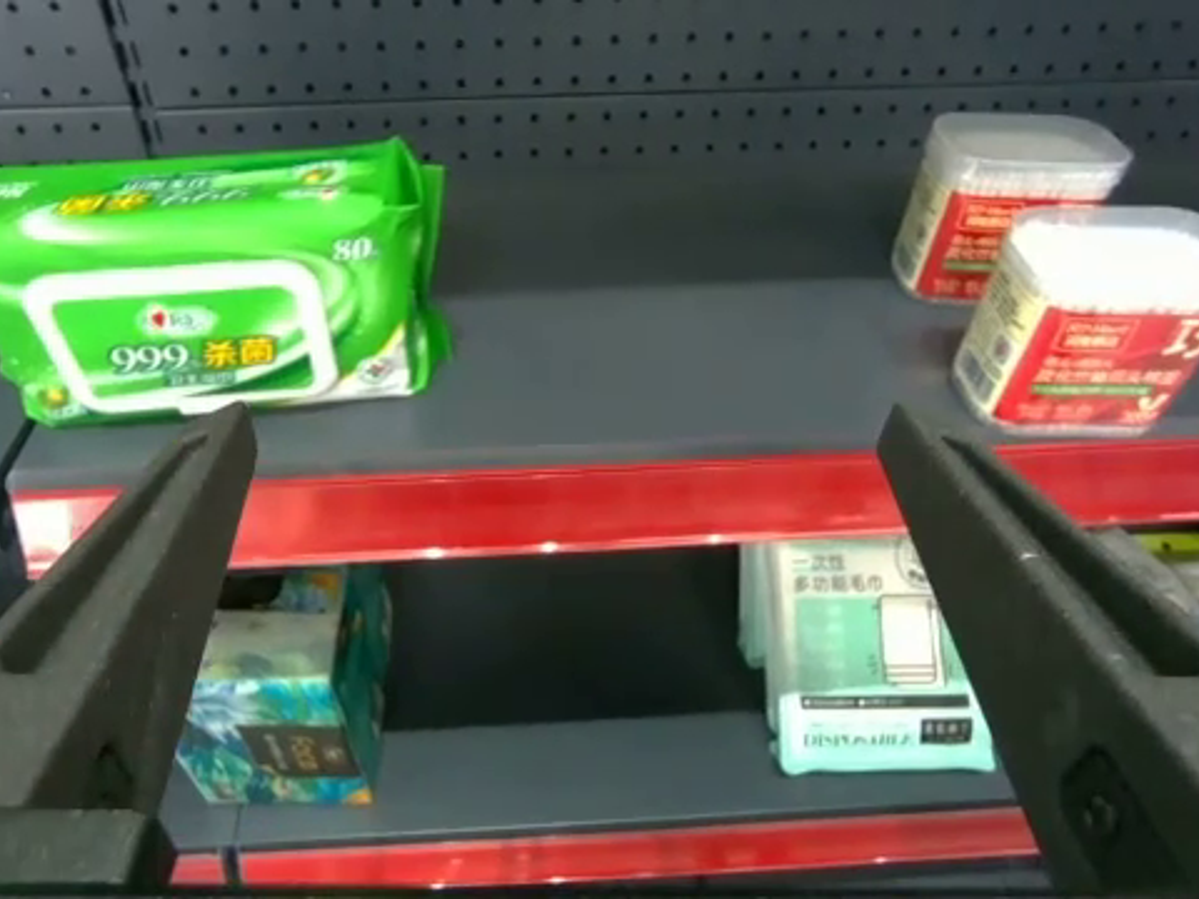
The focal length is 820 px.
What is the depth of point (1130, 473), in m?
0.360
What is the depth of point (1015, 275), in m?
0.342
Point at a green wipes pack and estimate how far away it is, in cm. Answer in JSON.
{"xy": [188, 275], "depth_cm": 31.7}
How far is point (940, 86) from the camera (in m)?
0.554
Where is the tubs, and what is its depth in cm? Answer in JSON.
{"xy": [1100, 298], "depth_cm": 31.4}
